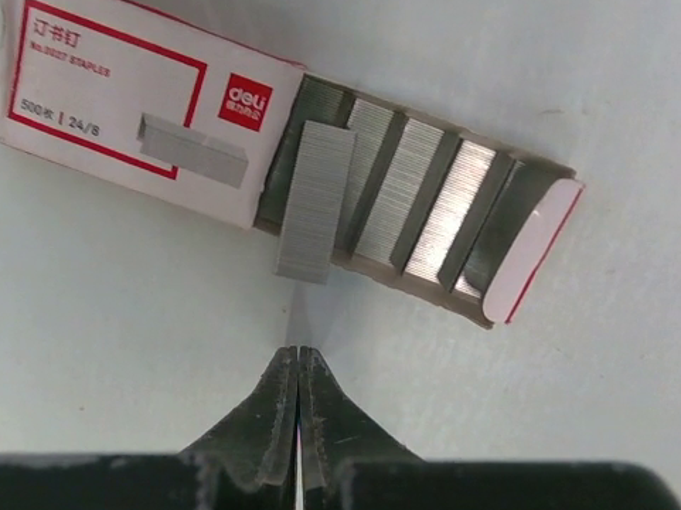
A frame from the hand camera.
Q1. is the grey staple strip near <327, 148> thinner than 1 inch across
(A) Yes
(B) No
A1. A

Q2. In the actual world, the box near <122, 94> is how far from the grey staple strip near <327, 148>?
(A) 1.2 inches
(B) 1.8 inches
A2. B

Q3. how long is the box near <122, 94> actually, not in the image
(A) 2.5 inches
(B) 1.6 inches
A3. A

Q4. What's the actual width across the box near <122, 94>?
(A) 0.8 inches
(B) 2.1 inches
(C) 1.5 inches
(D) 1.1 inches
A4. C

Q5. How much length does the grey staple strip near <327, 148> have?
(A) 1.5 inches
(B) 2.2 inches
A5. A

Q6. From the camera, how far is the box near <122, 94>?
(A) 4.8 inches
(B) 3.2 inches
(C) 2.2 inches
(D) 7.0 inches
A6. A

